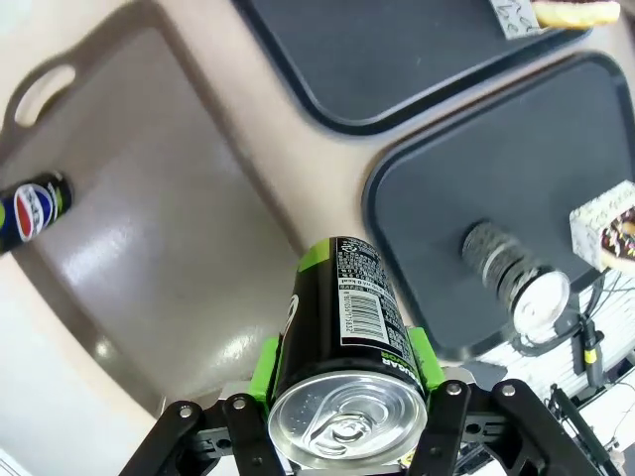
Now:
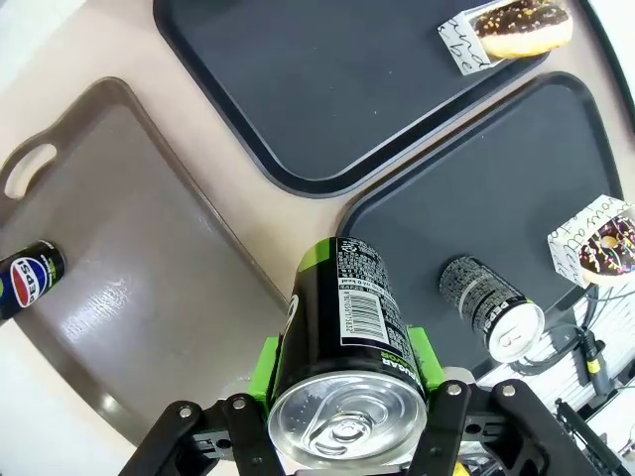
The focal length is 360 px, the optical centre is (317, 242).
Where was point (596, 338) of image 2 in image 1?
[596, 328]
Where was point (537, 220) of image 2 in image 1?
[562, 196]
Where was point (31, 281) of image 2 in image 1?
[35, 212]
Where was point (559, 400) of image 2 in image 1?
[554, 385]
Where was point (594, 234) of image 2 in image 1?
[616, 219]
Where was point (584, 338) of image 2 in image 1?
[585, 326]
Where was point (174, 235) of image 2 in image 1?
[192, 169]
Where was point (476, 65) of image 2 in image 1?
[523, 28]
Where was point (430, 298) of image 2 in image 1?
[450, 261]
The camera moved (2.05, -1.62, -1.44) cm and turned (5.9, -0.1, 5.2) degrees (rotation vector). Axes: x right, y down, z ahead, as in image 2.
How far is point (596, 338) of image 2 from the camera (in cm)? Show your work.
In image 1: (596, 328)
Lens distortion: too large to triangulate
Estimated depth ≈ 59.8 cm
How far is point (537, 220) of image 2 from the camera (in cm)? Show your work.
In image 1: (562, 196)
Lens distortion: too large to triangulate
Estimated depth ≈ 33.5 cm
